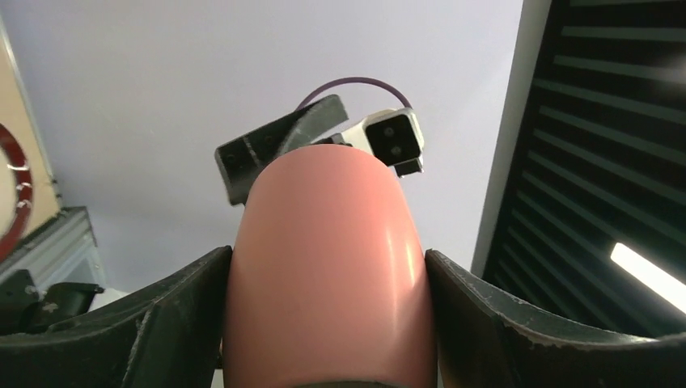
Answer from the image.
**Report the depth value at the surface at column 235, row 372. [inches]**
4.0 inches

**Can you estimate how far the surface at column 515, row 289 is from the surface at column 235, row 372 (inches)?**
113.7 inches

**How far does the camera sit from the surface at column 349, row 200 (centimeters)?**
12.7 centimeters

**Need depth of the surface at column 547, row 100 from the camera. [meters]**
2.364 meters

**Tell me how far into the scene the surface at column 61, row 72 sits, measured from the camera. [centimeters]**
63.2 centimeters

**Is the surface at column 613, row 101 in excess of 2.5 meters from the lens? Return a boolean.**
false

